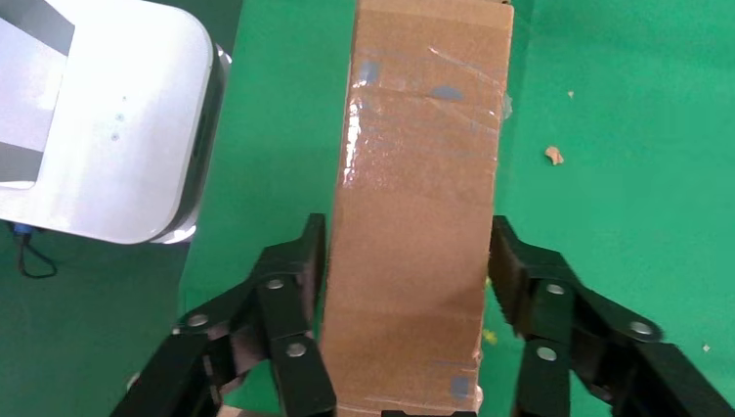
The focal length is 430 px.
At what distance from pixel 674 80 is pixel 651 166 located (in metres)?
0.071

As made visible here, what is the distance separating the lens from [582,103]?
0.332 metres

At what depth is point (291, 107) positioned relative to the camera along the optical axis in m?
0.351

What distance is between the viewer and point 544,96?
335 millimetres

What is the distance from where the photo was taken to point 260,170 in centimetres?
35.0

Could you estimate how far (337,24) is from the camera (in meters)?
0.354

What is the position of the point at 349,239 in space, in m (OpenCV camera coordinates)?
(-0.006, 0.010, 0.140)

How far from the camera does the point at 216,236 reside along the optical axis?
1.145ft

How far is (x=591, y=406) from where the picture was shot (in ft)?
1.002

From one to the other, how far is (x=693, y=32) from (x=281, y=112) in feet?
1.096

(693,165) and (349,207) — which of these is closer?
(349,207)

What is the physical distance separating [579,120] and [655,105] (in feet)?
0.198

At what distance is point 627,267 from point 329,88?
0.273m

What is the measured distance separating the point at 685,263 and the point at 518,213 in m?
0.132

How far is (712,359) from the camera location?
30.5 centimetres

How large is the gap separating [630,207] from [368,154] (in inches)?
10.75

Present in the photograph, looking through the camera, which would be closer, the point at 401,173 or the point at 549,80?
the point at 401,173

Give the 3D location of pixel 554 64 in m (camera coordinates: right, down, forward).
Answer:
(0.150, -0.115, 0.336)

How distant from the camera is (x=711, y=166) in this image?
31.9 centimetres

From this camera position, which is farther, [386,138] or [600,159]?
[600,159]

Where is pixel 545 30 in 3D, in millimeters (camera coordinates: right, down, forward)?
(143, -142, 338)
